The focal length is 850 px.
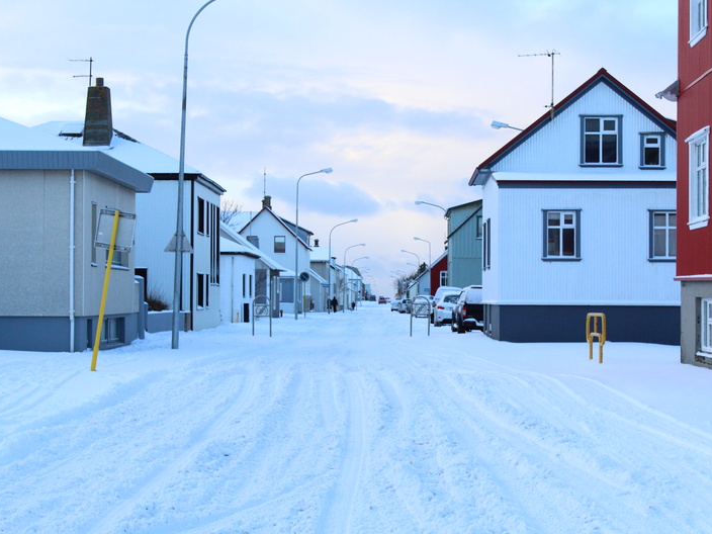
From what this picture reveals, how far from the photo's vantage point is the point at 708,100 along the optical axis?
15337mm

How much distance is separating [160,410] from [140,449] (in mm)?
2586

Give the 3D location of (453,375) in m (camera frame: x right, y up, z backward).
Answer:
(1.64, -1.83, -14.22)

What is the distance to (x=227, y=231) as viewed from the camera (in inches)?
1947

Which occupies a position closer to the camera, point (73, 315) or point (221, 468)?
point (221, 468)

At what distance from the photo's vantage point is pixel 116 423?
9.37 metres

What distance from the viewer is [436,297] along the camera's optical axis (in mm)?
45033

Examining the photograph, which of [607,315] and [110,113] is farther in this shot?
[110,113]

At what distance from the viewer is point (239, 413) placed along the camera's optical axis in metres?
10.1

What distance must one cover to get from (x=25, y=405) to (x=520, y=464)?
6177 mm

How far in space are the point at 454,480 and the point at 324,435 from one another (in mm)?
2431

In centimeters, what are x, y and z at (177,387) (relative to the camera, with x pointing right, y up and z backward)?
(-266, -180, -1264)

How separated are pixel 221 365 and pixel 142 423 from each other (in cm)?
671

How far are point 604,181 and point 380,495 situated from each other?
19.6 metres

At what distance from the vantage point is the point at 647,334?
2379cm

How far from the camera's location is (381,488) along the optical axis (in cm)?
635

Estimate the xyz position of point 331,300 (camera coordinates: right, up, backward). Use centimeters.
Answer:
(-216, -296, -7395)

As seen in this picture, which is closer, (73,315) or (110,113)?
(73,315)

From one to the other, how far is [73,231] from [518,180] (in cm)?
1248

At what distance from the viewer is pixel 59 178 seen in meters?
17.5

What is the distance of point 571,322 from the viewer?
24.0 metres

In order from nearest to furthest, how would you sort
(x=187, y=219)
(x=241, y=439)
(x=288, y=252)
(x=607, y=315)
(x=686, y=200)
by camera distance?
(x=241, y=439) < (x=686, y=200) < (x=607, y=315) < (x=187, y=219) < (x=288, y=252)

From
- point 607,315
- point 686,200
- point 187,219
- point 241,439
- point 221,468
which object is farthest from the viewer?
point 187,219
